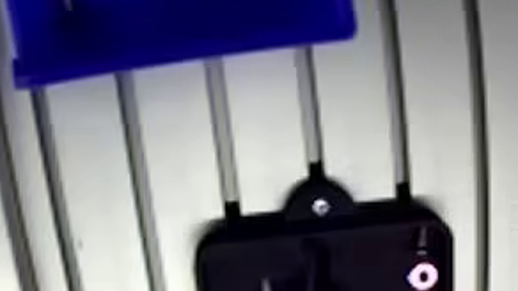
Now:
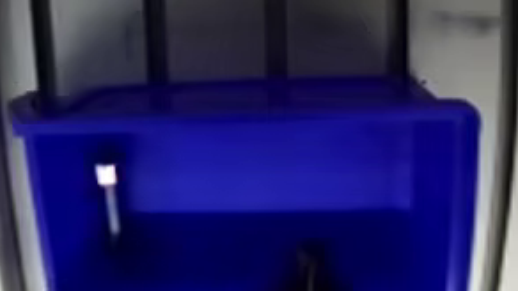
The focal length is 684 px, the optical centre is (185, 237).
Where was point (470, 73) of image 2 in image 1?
out of view
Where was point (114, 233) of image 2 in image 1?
[68, 4]
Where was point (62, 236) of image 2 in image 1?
[27, 4]
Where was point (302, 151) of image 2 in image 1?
out of view
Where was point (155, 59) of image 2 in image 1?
out of view
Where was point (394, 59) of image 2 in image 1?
out of view
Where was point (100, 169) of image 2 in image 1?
out of view
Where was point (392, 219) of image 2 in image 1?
out of view
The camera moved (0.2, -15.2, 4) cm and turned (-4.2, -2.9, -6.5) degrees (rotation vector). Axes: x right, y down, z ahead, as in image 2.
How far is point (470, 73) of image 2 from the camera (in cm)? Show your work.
Same point in image 1: out of view, so can't triangulate
Depth by eye ≈ 26.1 cm
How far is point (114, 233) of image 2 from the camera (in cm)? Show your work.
Same point in image 1: (68, 4)
Lens distortion: too large to triangulate
Depth by eye ≈ 30.0 cm
